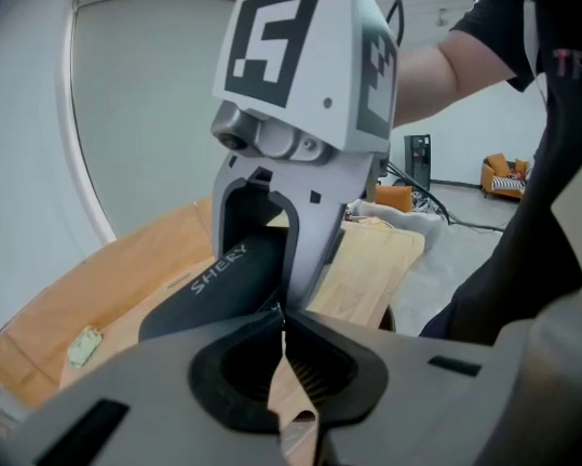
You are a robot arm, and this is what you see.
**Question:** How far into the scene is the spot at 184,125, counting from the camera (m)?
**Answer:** 0.683 metres.

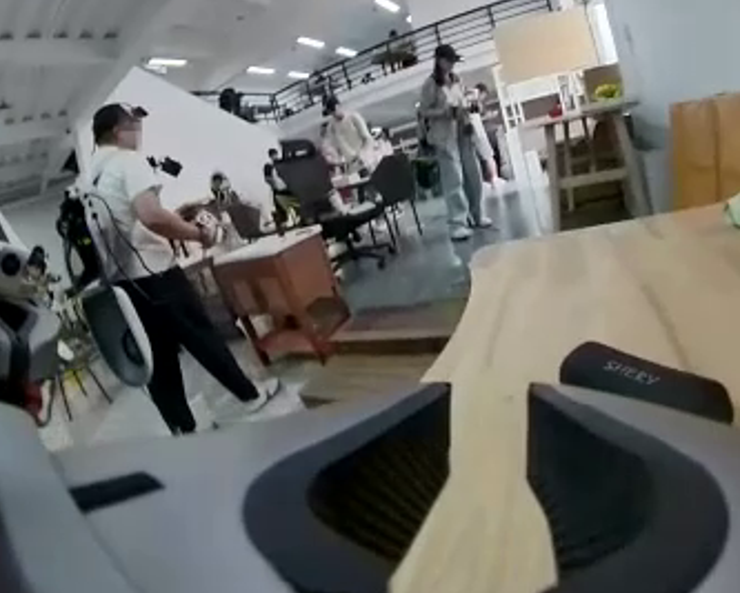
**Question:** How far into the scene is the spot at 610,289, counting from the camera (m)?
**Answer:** 0.422 metres.

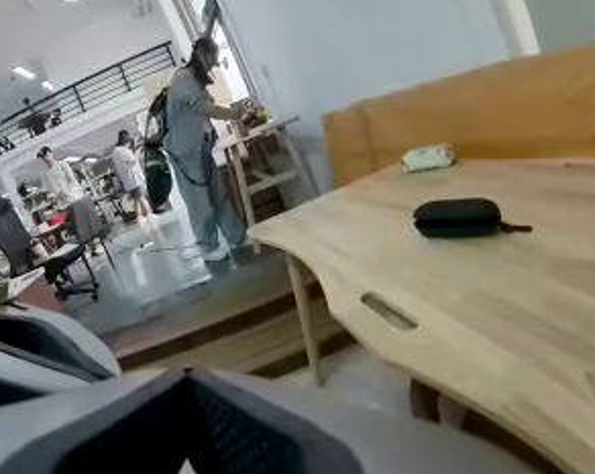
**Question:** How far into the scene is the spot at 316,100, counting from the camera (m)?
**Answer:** 1.917 metres.

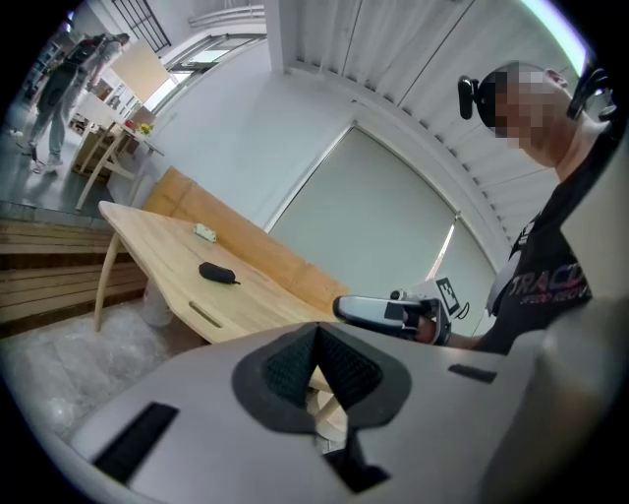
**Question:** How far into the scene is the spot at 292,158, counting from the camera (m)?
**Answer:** 1.132 metres.

